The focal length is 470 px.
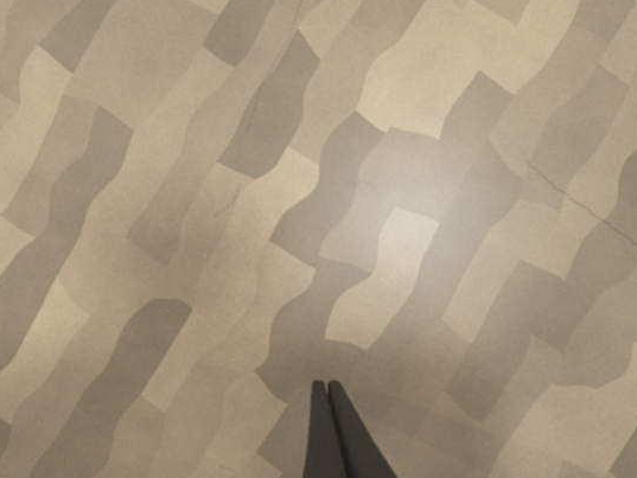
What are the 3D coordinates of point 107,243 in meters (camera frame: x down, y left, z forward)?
(0.002, 0.070, 0.156)

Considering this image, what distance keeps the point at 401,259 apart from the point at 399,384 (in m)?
0.041

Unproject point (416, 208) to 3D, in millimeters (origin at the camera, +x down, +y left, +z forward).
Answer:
(-10, -32, 156)

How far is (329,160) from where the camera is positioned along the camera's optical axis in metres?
0.156

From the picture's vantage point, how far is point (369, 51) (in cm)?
15.6

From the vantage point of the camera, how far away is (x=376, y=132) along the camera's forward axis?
0.512ft

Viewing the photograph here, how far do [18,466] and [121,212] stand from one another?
9.2cm

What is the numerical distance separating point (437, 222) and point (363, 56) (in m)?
0.059

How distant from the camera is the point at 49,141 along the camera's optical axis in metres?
0.156

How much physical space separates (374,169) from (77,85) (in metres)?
0.102

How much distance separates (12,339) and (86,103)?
8.3cm

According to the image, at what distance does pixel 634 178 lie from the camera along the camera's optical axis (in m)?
0.156

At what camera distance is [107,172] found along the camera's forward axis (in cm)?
15.6

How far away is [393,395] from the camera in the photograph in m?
0.156

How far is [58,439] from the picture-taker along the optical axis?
156 mm

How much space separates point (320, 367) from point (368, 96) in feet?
0.295

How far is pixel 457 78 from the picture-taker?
0.156m

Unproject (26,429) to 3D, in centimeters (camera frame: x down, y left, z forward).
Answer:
(6.4, 9.8, 15.6)
